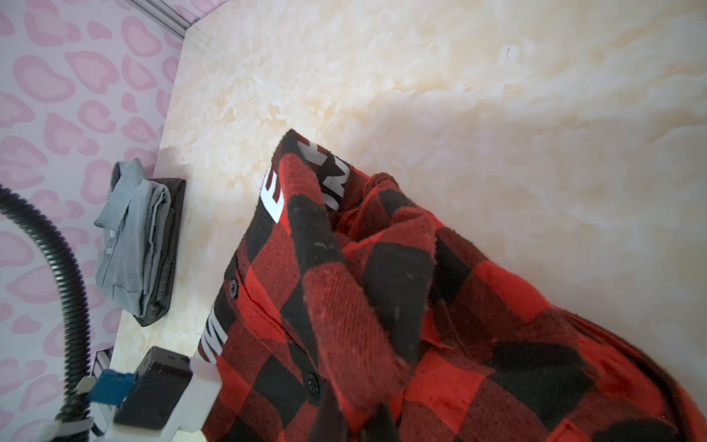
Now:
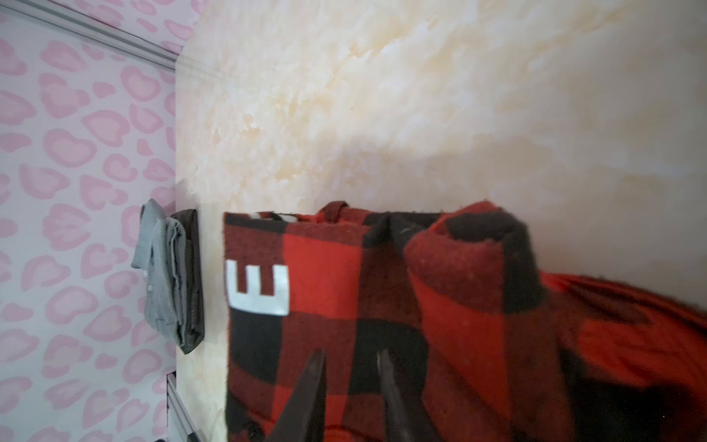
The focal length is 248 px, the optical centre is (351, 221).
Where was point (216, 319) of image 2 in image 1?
[191, 292]
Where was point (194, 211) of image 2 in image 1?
[183, 181]
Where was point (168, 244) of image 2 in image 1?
[151, 208]
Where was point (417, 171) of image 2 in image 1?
[438, 191]
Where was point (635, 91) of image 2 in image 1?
[591, 173]
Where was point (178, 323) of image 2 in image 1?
[142, 292]
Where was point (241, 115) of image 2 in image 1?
[266, 104]
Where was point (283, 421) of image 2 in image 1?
on the gripper
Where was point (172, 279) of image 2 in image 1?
[147, 244]
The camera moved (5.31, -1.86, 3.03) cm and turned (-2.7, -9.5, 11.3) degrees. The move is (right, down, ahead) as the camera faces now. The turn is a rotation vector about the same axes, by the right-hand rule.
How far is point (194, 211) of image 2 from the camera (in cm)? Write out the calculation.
In image 1: (183, 181)
Lens distortion: small
Corrected for the turn = (183, 181) rotated by (2.7, 9.5, -11.3) degrees = (231, 200)
Shift in x = 231 - 194 = 37 px
Pixels from centre = 231 - 351 = -120 px
Depth = (focal length * move right - pixels from centre * move ahead) / shift = (248 * 5.31 - (-120) * 3.03) / 37 = (1316.88 - (-363.6)) / 37 = 1680.48 / 37 = 45.4 cm
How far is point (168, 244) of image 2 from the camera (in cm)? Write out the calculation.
In image 1: (151, 208)
Lens distortion: small
Corrected for the turn = (151, 208) rotated by (2.7, 9.5, -11.3) degrees = (211, 230)
Shift in x = 211 - 168 = 43 px
Pixels from centre = 211 - 351 = -140 px
Depth = (focal length * move right - pixels from centre * move ahead) / shift = (248 * 5.31 - (-140) * 3.03) / 43 = (1316.88 - (-424.2)) / 43 = 1741.08 / 43 = 40.5 cm
